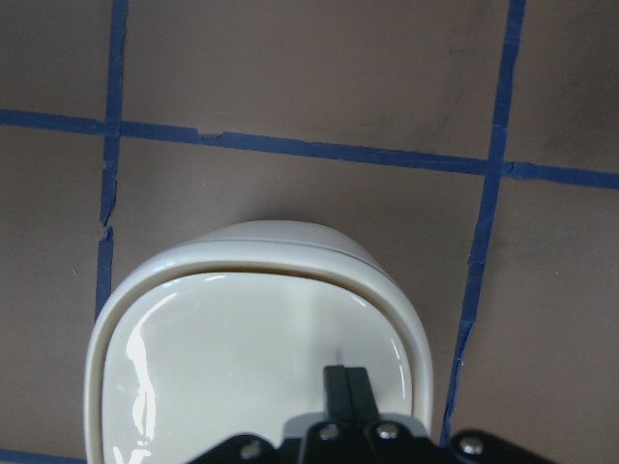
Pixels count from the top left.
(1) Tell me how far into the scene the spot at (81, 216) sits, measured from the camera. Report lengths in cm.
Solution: 29.2
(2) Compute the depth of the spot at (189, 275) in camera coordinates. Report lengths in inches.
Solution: 6.0
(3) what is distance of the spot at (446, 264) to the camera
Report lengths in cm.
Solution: 29.2
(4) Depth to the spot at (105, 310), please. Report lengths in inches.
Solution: 6.3
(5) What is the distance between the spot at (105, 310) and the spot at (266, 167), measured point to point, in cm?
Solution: 15.0
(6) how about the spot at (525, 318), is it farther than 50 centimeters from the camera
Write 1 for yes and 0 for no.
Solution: 0
